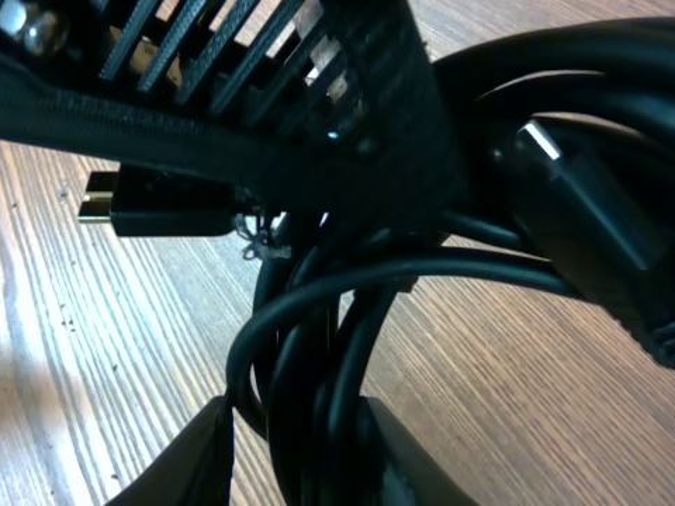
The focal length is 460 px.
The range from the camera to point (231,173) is 6.9 centimetres.
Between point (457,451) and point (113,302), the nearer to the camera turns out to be point (457,451).
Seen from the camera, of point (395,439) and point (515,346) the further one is point (515,346).
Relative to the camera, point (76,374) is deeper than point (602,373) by 6.8 centimetres.
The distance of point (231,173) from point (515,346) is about 23.2 centimetres.
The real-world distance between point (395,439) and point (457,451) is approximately 19.9 centimetres.
